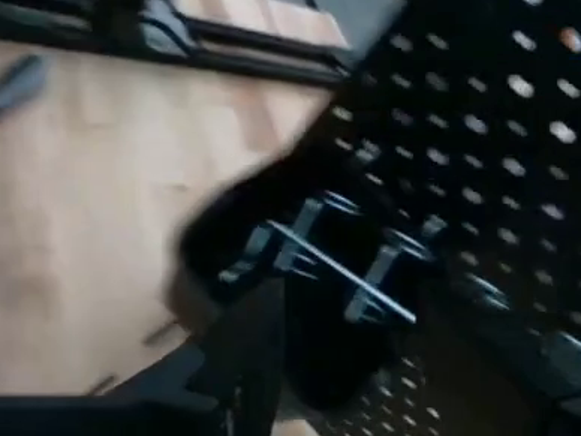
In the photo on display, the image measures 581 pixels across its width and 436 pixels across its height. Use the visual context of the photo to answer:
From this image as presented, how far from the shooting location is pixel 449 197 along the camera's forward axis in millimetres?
225

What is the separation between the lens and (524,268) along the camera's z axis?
0.216 m

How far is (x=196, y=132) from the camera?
21.90 inches

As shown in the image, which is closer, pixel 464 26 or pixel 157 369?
pixel 157 369

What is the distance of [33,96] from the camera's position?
0.474 metres

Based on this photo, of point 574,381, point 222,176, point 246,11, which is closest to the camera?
point 574,381

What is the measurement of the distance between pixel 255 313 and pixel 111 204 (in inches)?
16.18

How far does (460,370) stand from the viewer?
0.082 m

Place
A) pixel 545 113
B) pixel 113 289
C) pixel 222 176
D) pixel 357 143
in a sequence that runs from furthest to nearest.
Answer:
pixel 222 176, pixel 113 289, pixel 357 143, pixel 545 113

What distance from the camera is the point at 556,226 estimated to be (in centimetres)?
20.1

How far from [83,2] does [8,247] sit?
298 mm

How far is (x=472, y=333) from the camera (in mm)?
77

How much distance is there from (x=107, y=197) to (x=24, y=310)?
0.127 metres

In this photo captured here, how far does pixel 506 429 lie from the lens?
0.222 ft

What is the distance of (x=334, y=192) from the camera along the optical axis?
0.844ft

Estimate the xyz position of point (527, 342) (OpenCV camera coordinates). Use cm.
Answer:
(3.6, 1.9, 7.2)

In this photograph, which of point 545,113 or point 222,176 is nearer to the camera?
point 545,113

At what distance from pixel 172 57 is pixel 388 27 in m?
0.425

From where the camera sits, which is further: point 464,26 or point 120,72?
point 120,72

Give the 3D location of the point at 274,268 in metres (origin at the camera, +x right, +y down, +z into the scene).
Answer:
(-0.008, 0.027, 0.259)

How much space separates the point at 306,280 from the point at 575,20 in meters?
0.167

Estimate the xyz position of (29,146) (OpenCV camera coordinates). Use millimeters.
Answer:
(-239, -66, 447)
